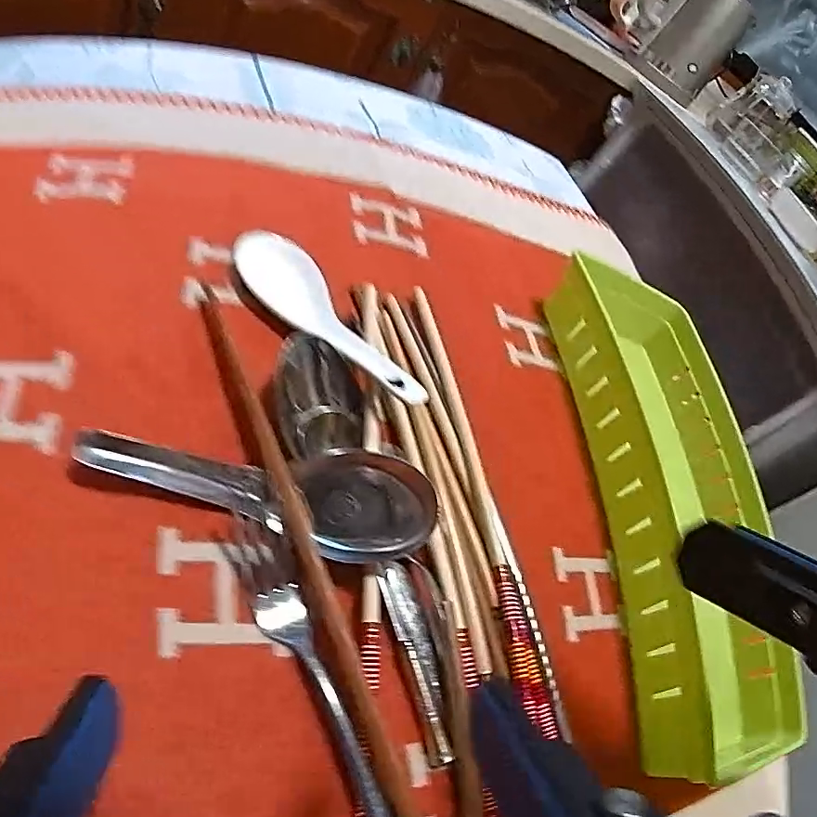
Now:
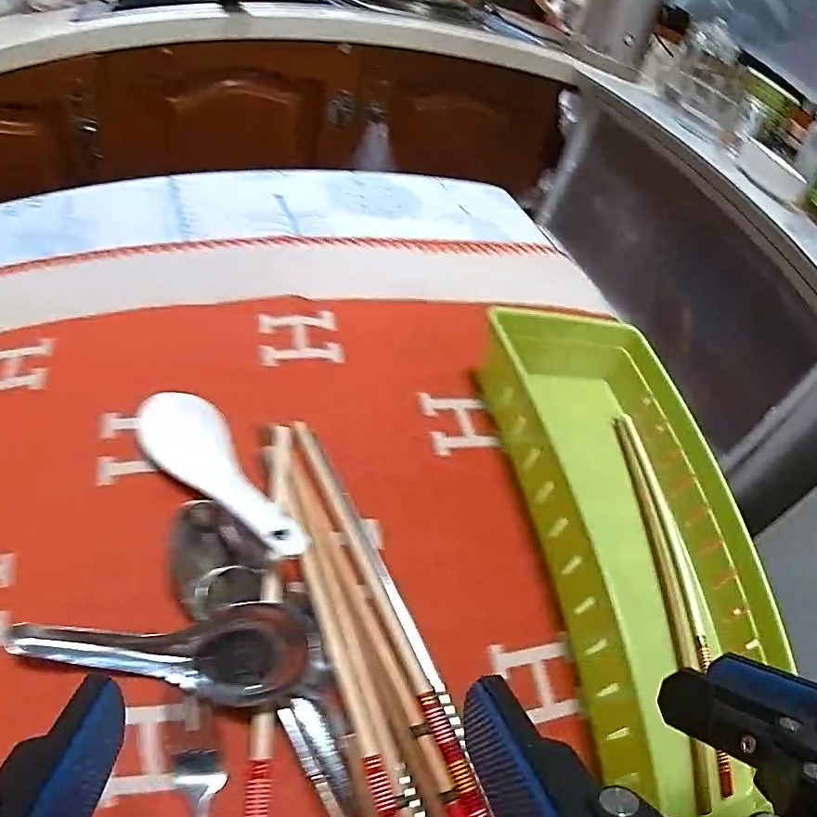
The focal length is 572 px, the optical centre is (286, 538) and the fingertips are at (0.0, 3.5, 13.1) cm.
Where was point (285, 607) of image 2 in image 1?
[398, 460]
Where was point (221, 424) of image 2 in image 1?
[319, 276]
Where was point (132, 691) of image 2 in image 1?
[208, 524]
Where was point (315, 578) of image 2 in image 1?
[411, 440]
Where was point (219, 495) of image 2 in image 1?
[324, 336]
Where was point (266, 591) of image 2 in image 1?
[369, 441]
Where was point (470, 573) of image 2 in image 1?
[537, 475]
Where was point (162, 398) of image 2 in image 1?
[259, 237]
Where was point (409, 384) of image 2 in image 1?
[486, 295]
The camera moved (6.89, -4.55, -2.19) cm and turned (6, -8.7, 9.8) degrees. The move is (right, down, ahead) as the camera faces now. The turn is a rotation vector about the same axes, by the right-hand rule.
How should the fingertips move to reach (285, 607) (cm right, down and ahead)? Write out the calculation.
Same point in image 1: (398, 460)
Lens distortion: small
Without the rotation = (398, 460) rotated by (-6, 8.7, -9.8) degrees = (479, 492)
Disparity in x = 479 - 285 = 194 px
Pixels from centre = 479 - 286 = 193 px
Depth = (focal length · move right - pixels from centre · move ahead) / disparity = (572 · 6.89 - 193 · (-2.19)) / 194 = (3941.08 - (-422.67)) / 194 = 4363.75 / 194 = 22.5 cm
Right of the camera = (x - centre x) · depth / focal length = (285 - 286) · 22.5 / 572 = 0.0 cm
Down from the camera = (y - centre y) · depth / focal length = (607 - 538) · 22.5 / 572 = 2.7 cm
From the fingertips = (right, down, depth) - fingertips = (0.0, 2.7, 22.5) - (0.0, 3.5, 13.1) = (0.0, -0.8, 9.4) cm
Between the fingers? no
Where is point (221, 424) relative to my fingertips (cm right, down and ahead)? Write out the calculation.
Same point in image 1: (319, 276)
Lens distortion: large, but it has little effect on this depth
Without the rotation = (319, 276) rotated by (-6, 8.7, -9.8) degrees = (365, 333)
Disparity in x = 365 - 221 = 144 px
Pixels from centre = 365 - 286 = 79 px
Depth = (focal length · move right - pixels from centre · move ahead) / disparity = (572 · 6.89 - 79 · (-2.19)) / 144 = (3941.08 - (-173.01)) / 144 = 4114.09 / 144 = 28.6 cm
Right of the camera = (x - centre x) · depth / focal length = (221 - 286) · 28.6 / 572 = -3.2 cm
Down from the camera = (y - centre y) · depth / focal length = (424 - 538) · 28.6 / 572 = -5.7 cm
From the fingertips = (right, down, depth) - fingertips = (-3.2, -5.7, 28.6) - (0.0, 3.5, 13.1) = (-3.2, -9.2, 15.5) cm
Between the fingers? no
